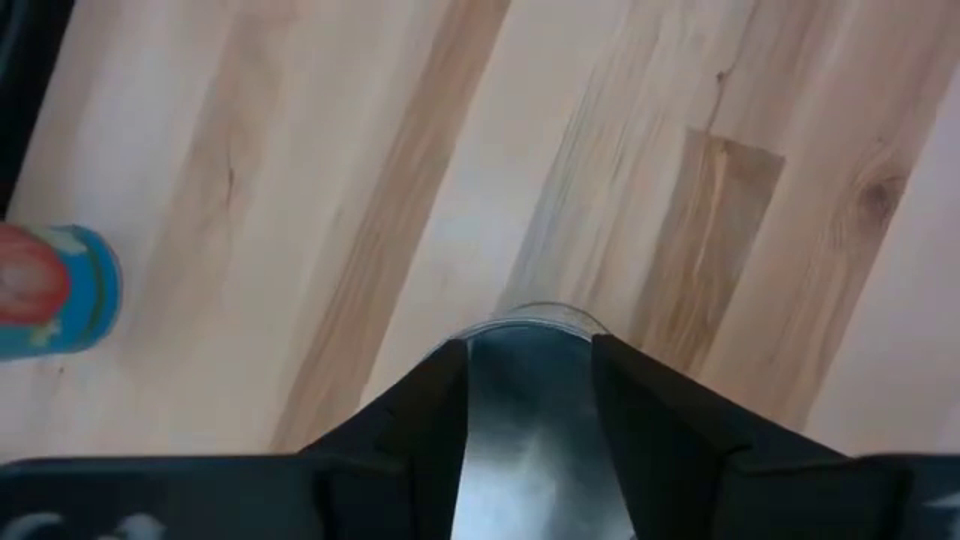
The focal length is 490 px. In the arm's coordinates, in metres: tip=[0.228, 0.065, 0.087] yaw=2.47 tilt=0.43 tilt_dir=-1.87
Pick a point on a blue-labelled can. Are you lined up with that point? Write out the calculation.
Blue-labelled can: pixel (57, 261)
Where the gripper would land: (547, 331)
Offset right in the picture ≈ -0.218 m
Offset up in the picture ≈ 0.031 m
Picture right, in the arm's axes = (cos(yaw), sin(yaw)) = (cos(2.47), sin(2.47)) = (-0.783, 0.622)
Picture up, in the arm's axes = (-sin(yaw), cos(yaw)) = (-0.622, -0.783)
Move = offset right × picture right + offset up × picture up = -0.218 × (-0.783, 0.622) + 0.031 × (-0.622, -0.783) = (0.151, -0.160) m
New position = tip + move = (0.228, 0.065) + (0.151, -0.160) = (0.379, -0.095) m
Length of the move = √(0.151² + (-0.160)²) = 0.220 m
Lined up (within 0.02 m)? 0.220 ≥ 0.02, so no
